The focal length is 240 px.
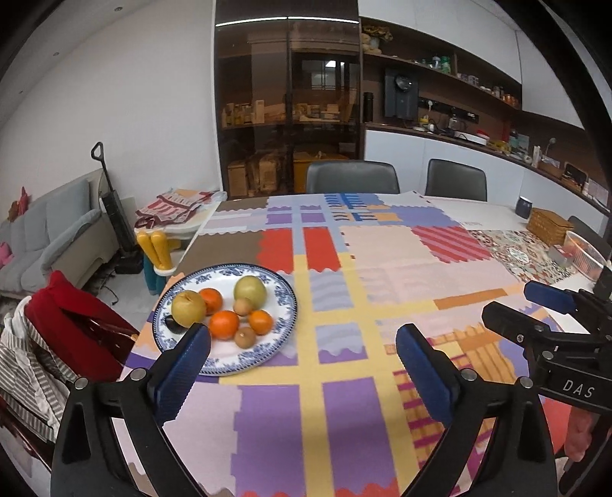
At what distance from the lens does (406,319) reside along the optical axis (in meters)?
0.315

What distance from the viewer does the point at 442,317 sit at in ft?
1.016

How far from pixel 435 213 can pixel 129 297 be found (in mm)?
1883

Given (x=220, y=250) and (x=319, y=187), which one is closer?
(x=220, y=250)

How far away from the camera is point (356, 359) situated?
0.869 feet

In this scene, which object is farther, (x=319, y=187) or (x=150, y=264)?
(x=150, y=264)

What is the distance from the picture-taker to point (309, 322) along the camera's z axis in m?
0.318

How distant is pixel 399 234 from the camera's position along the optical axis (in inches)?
21.14

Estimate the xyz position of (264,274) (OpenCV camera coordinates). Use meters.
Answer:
(-0.064, 0.024, 0.391)

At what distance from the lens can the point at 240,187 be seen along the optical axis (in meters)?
1.416

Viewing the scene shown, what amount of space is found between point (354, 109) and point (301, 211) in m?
0.938

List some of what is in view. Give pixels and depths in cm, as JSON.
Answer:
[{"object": "patchwork tablecloth", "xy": [344, 291], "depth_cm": 37.1}]

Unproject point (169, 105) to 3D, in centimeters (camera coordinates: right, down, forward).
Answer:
(-95.2, -110.4, 120.6)

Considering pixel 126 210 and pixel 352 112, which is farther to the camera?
pixel 126 210

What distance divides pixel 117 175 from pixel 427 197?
7.082ft

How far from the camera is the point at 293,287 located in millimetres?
380

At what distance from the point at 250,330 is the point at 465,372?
0.251 metres

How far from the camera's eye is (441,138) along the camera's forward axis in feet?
3.697
